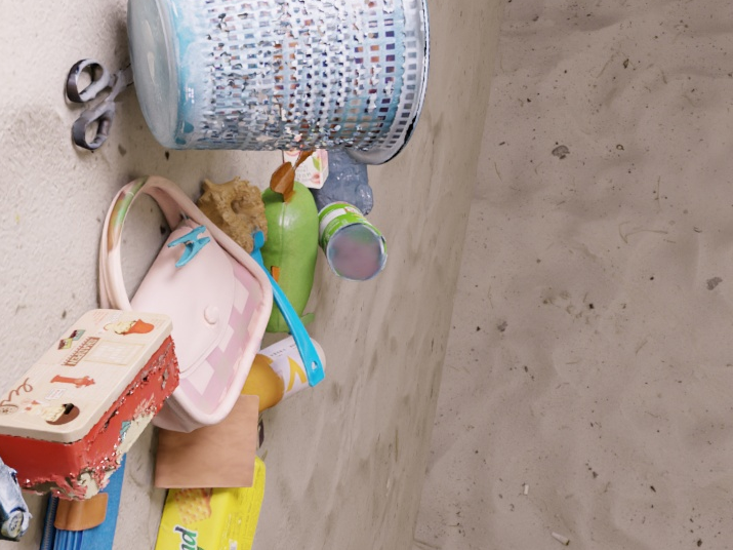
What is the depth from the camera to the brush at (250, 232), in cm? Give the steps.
Opposite edges: (204, 182), (324, 377)
Physical size across the line of sight: about 24.9 cm
Apparent size = sqrt((324 - 204)^2 + (377 - 182)^2) = 229 px
Focal length: about 940 px
Depth = focal length * physical size / apparent size = 940 * 24.9 / 229 = 102.2 cm
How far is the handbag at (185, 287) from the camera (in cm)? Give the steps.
Opposite edges: (125, 183), (229, 412)
Physical size across the line of sight: about 23.7 cm
Apparent size = sqrt((229 - 125)^2 + (412 - 183)^2) = 252 px
Depth = focal length * physical size / apparent size = 940 * 23.7 / 252 = 88.4 cm
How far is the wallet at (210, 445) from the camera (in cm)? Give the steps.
Opposite edges: (157, 440), (259, 440)
Physical size across the line of sight: about 10.7 cm
Apparent size = 259 - 157 = 102 px
Depth = focal length * physical size / apparent size = 940 * 10.7 / 102 = 98.6 cm
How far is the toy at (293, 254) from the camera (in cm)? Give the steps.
Opposite edges: (288, 159), (288, 331)
Physical size across the line of sight: about 21.2 cm
Apparent size = 331 - 159 = 172 px
Depth = focal length * physical size / apparent size = 940 * 21.2 / 172 = 115.9 cm
